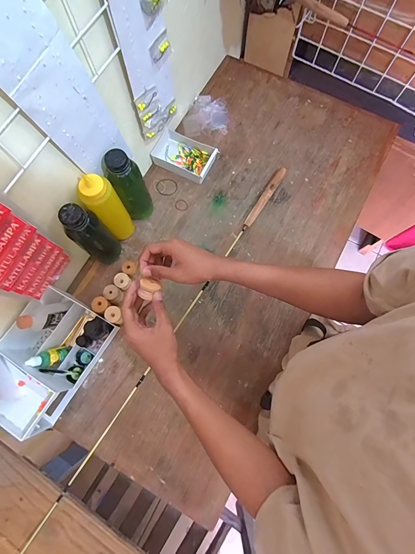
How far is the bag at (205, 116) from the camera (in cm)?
73.5
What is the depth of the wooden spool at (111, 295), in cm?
61.7
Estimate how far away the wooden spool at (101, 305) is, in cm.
60.7
